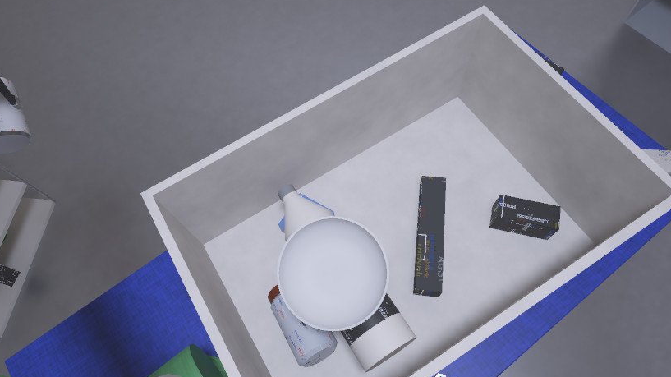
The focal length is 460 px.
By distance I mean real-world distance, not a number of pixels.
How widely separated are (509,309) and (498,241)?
27.4 centimetres

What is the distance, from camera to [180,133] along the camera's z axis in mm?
2021

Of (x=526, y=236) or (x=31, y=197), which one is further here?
(x=31, y=197)

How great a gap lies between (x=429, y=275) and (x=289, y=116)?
336mm

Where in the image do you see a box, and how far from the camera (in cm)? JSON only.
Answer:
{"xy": [429, 237], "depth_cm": 76.1}

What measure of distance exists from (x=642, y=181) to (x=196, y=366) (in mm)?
639

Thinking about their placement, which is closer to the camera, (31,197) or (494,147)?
(494,147)

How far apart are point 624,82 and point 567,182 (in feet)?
5.169

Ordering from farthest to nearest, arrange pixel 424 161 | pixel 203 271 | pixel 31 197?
1. pixel 31 197
2. pixel 424 161
3. pixel 203 271

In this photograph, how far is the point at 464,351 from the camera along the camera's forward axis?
0.517 metres

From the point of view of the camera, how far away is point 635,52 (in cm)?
206.1

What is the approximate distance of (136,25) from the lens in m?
2.318

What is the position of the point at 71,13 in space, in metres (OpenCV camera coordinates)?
(-1.380, -0.915, 2.381)

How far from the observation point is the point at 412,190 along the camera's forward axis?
0.843 meters

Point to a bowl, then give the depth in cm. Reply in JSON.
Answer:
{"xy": [333, 273], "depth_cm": 64.5}

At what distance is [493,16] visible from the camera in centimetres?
72.4

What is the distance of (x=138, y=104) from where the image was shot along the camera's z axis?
6.899 ft

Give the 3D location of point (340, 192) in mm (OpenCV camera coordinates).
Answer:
(9, 8, 849)

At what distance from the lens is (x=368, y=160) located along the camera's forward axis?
2.869ft
